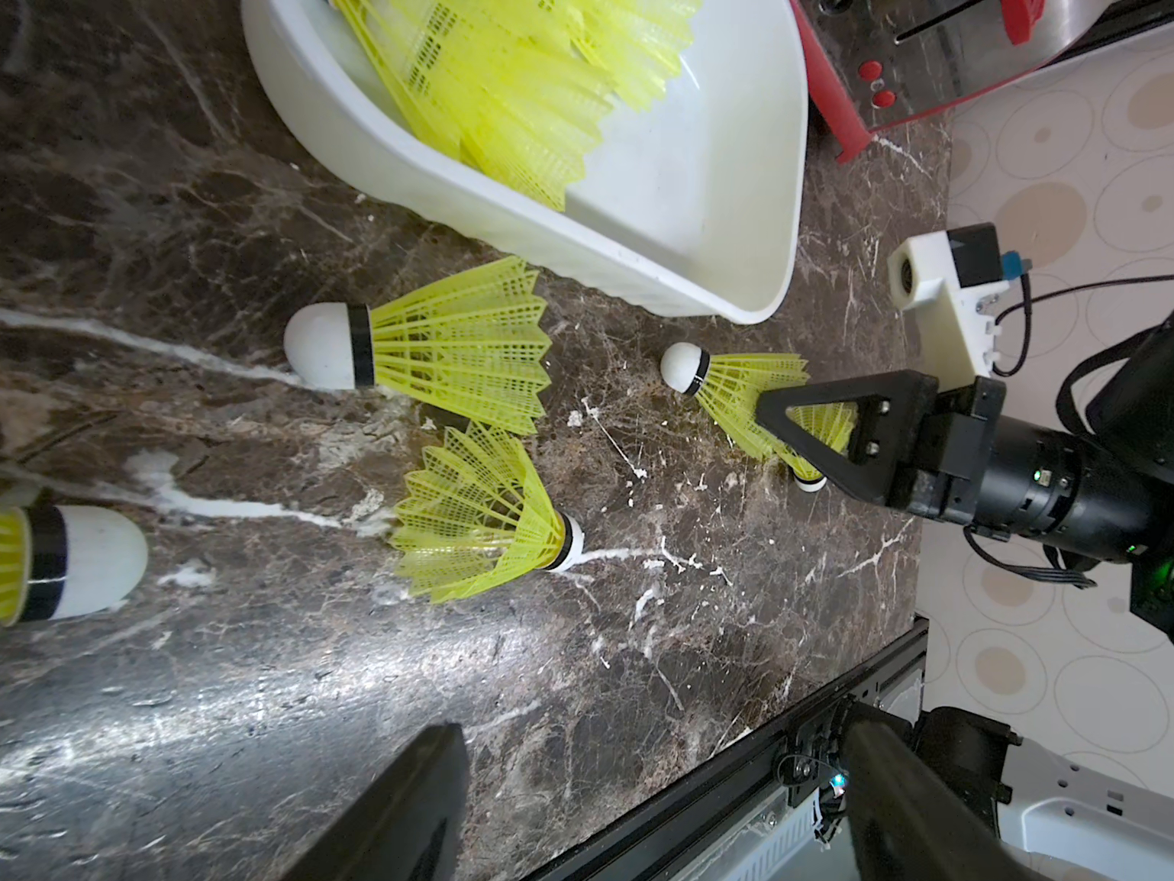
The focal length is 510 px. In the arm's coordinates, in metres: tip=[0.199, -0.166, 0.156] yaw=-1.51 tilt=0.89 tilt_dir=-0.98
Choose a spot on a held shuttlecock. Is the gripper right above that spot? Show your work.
Held shuttlecock: pixel (727, 379)
Spot straight below the gripper: (370, 578)
Gap right in the picture ~ 0.173 m
Gap up in the picture ~ 0.078 m
Picture right, in the arm's axes = (cos(yaw), sin(yaw)) = (cos(-1.51), sin(-1.51)) = (0.061, -0.998)
Picture up, in the arm's axes = (-sin(yaw), cos(yaw)) = (0.998, 0.061)
Move = gap right * picture right + gap up * picture up = 0.173 * (0.061, -0.998) + 0.078 * (0.998, 0.061) = (0.088, -0.168) m
New position = tip + move = (0.199, -0.166) + (0.088, -0.168) = (0.287, -0.334) m
Length of the move = sqrt(0.088**2 + (-0.168)**2) = 0.190 m
Lined up (within 0.02 m)? 0.190 >= 0.02, so no
